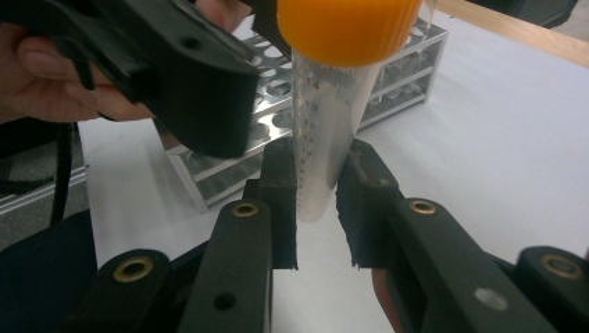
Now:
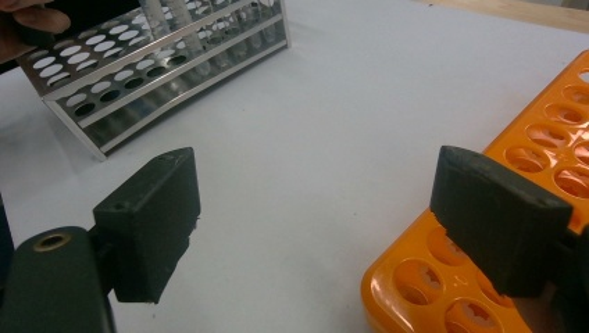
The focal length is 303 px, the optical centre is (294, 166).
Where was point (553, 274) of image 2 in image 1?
on the gripper
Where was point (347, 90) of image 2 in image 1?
[511, 190]
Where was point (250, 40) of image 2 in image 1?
[389, 93]
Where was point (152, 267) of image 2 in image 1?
on the gripper
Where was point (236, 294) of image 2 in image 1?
out of view
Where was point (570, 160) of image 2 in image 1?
out of view
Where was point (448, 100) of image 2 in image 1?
out of view
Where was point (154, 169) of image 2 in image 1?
on the gripper
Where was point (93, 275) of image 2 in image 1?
on the gripper
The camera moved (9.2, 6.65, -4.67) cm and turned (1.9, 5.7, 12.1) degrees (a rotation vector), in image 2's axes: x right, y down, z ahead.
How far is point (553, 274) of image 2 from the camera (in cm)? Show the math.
Match in image 1: it moves with the camera, so can't triangulate
Depth by eye ≈ 6.4 cm
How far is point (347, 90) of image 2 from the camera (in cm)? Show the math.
Match in image 1: (511, 190)
Lens distortion: small
Corrected for the turn = (511, 190) rotated by (-1.9, -5.7, -12.1) degrees = (470, 158)
Parallax in x = 470 - 347 = 123 px
Pixels from centre = 470 - 294 = 176 px
Depth = (focal length × move right - pixels from centre × move ahead) / parallax = (303 × 9.2 - 176 × (-4.67)) / 123 = (2787.6 - (-821.92)) / 123 = 3609.52 / 123 = 29.3 cm
